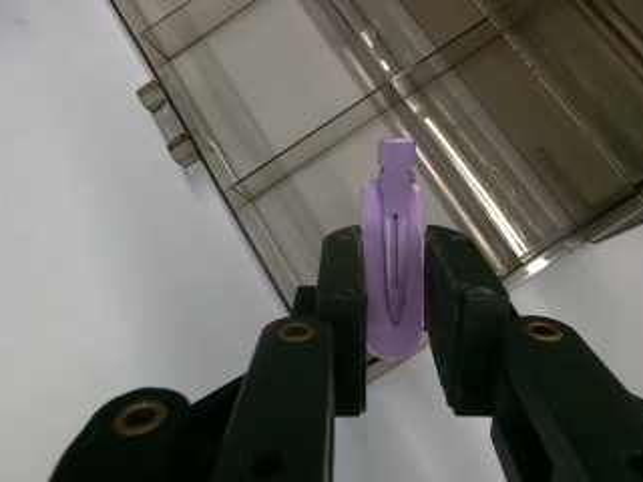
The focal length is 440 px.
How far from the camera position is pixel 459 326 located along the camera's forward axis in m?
0.07

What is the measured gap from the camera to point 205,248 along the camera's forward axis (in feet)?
0.55

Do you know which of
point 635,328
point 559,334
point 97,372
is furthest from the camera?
point 97,372

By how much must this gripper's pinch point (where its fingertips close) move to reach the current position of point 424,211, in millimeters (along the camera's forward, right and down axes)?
(40, 18, -17)

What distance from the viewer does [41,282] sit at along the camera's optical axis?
17.8 centimetres

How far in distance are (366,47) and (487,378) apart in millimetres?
135

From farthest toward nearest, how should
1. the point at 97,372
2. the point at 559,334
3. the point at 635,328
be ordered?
the point at 97,372
the point at 635,328
the point at 559,334

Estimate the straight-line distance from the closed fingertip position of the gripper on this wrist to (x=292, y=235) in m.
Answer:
0.06

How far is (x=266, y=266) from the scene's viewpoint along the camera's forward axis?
0.16 m

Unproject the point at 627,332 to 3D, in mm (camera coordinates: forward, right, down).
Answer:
(133, 100, 30)

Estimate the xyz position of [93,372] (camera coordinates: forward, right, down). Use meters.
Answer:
(0.168, -0.083, 0.048)

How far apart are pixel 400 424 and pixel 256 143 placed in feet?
0.37

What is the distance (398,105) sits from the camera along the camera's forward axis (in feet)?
0.53

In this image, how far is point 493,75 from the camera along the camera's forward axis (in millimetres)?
154

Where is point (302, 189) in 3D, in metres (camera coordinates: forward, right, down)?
(0.163, -0.007, -0.019)

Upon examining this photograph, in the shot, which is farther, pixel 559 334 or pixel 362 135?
pixel 362 135

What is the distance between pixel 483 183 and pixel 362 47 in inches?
2.77

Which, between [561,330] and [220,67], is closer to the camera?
[561,330]

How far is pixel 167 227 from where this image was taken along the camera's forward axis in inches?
6.75

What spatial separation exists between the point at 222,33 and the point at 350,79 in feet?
0.19

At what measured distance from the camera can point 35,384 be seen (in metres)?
0.17

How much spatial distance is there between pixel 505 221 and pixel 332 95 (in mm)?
79

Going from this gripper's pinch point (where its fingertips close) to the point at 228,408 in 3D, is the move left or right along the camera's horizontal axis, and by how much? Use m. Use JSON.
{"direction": "left", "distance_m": 0.033}

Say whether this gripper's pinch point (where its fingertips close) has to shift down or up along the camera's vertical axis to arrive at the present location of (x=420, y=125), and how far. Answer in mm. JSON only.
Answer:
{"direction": "up", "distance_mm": 49}

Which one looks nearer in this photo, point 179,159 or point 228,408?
point 228,408

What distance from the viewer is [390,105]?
161 mm

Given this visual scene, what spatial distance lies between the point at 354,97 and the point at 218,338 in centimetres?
10.2
